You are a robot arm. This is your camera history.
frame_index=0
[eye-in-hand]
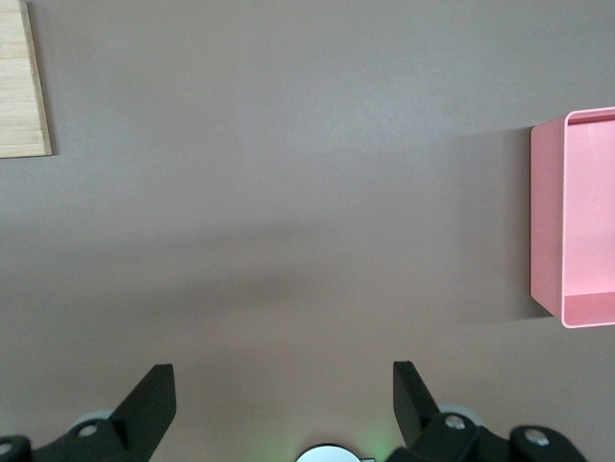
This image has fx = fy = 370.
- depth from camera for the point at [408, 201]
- 635 millimetres from the camera.
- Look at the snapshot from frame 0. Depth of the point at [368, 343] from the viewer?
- 681 millimetres, roughly.
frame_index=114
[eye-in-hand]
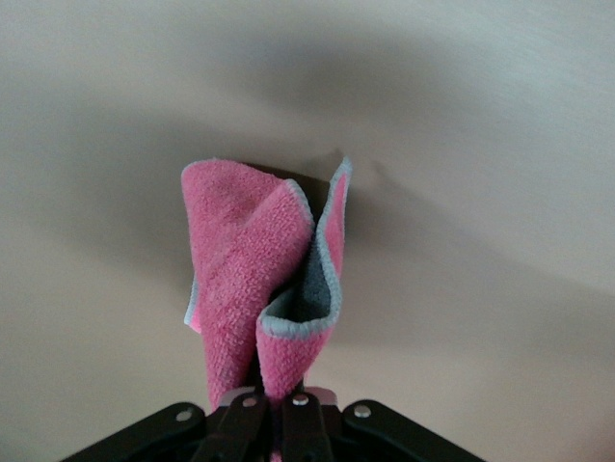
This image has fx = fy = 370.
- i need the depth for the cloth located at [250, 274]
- It's 159 millimetres away.
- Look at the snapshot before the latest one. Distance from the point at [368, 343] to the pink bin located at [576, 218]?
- Roughly 416 millimetres in a straight line.
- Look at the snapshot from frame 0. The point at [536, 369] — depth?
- About 681 millimetres from the camera.
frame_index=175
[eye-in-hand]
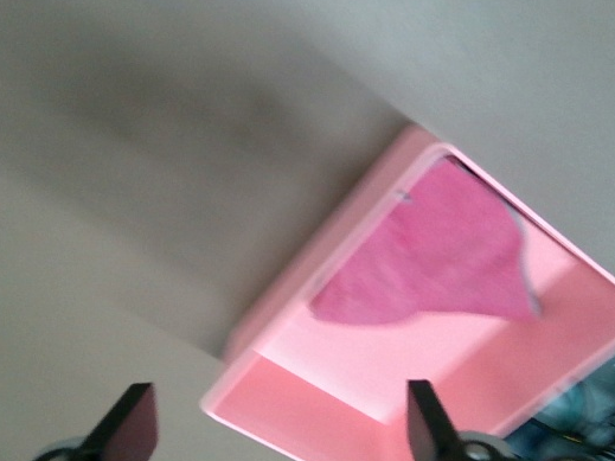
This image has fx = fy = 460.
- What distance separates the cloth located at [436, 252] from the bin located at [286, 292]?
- ~152 millimetres
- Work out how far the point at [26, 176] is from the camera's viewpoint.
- Around 433 millimetres.
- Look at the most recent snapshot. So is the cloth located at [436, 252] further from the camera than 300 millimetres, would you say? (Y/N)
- Y.
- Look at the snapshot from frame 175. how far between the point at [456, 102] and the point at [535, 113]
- It comes to 71 millimetres.
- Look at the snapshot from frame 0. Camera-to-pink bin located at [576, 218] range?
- It's 621 millimetres away.
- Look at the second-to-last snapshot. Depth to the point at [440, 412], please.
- 295 millimetres from the camera.
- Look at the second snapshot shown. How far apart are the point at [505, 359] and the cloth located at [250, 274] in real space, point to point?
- It comes to 207 millimetres.
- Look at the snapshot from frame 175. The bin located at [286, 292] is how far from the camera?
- 399 millimetres, roughly.
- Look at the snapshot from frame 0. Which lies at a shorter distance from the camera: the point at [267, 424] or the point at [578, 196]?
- The point at [578, 196] sits closer.
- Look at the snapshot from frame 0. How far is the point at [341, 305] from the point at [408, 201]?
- Best guess: 219 millimetres.
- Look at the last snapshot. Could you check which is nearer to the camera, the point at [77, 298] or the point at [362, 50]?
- Pretty sure it's the point at [362, 50].
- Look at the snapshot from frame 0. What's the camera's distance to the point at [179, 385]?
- I'd say 704 millimetres.
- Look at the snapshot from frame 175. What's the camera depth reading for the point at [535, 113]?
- Around 396 millimetres.
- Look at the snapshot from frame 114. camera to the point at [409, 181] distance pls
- 227 millimetres.
